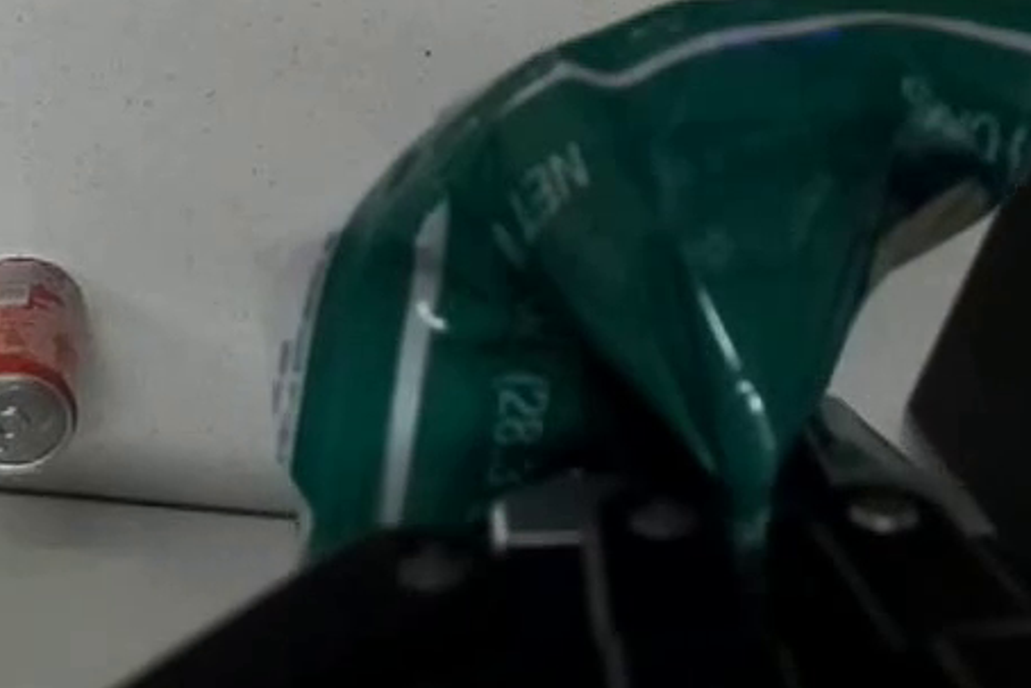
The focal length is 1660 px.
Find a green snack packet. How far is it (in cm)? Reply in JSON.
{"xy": [598, 271], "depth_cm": 14.1}
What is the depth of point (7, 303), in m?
0.77
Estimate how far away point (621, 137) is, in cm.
14.2
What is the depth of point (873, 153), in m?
0.14
